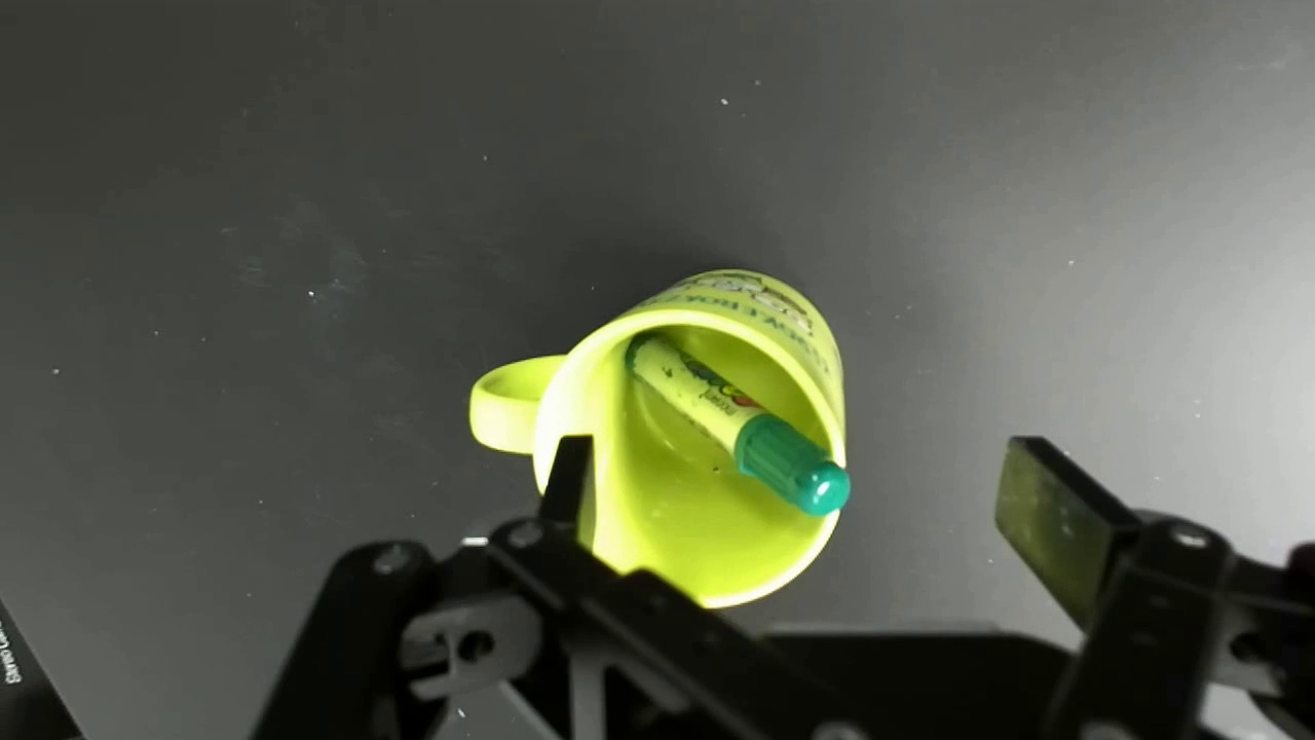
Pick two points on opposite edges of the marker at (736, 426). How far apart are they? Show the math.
Actual size ≈ 1.6 cm
Opposite edges: (722, 446), (754, 401)
Apparent size = √((754 − 722)² + (446 − 401)²) = 55 px
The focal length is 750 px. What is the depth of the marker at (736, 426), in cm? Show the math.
Distance from the camera = focal length × actual size ÷ apparent size = 750 × 1.6 ÷ 55 = 21.8 cm
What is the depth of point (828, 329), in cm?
27.5
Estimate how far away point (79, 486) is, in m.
0.394
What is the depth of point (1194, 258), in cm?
24.9
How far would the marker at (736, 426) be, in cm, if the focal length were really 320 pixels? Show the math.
Distance from the camera = focal length × actual size ÷ apparent size = 320 × 1.6 ÷ 55 = 9.3 cm
